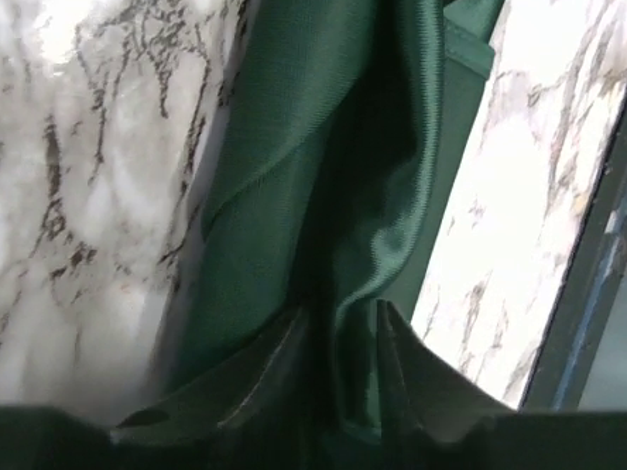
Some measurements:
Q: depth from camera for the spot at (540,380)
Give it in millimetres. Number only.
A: 347
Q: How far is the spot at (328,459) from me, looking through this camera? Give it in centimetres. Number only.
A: 13.9
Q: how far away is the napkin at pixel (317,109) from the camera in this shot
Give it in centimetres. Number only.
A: 11.6
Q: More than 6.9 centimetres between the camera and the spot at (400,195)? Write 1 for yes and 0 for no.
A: 1
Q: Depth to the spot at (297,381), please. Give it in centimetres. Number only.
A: 12.7
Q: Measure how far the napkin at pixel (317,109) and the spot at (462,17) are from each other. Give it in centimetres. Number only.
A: 6.0
